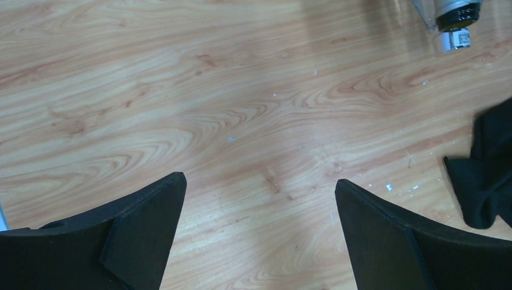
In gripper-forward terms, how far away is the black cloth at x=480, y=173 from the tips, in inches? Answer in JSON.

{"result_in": 4.9}

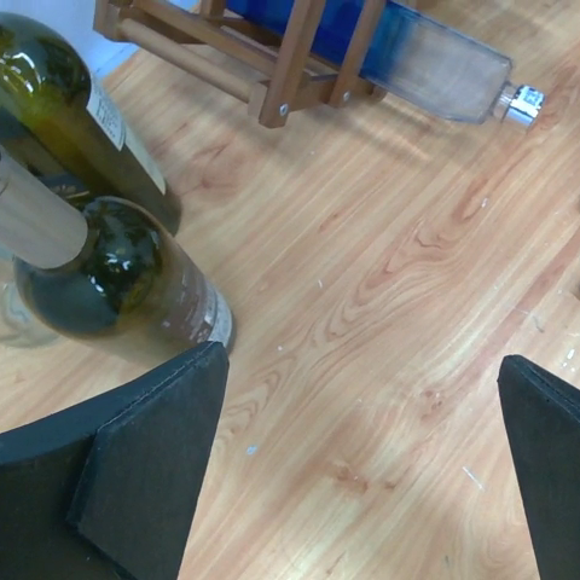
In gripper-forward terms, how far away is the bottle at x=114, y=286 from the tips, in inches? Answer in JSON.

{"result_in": 2.8}

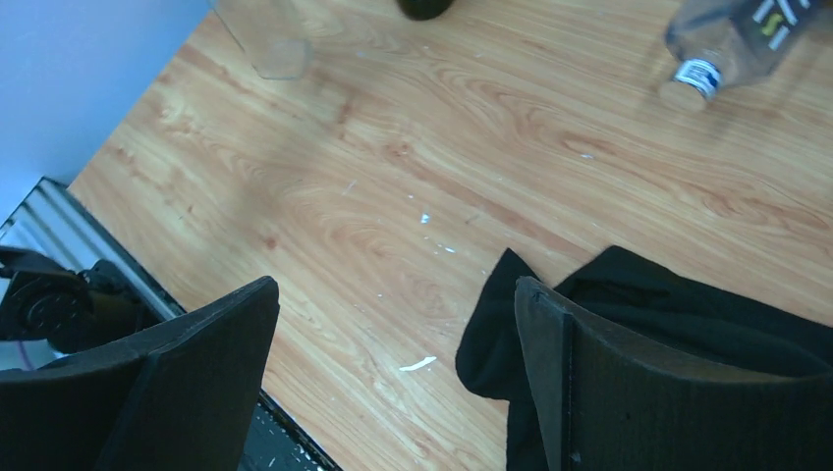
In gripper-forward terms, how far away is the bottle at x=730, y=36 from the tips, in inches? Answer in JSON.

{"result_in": 8.1}

